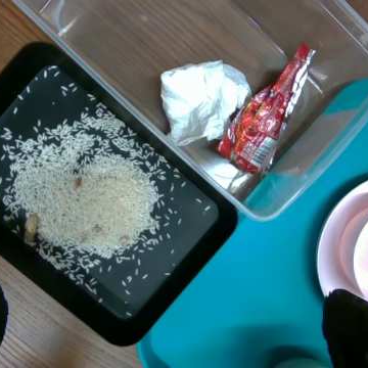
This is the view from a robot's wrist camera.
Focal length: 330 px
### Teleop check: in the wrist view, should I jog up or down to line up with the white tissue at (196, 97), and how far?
Around 8 mm up, I think.

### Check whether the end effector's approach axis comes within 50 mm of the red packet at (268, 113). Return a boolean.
false

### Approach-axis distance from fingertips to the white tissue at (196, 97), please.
Estimated 246 mm.

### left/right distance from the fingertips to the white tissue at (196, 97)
Just about 28 mm to the right.

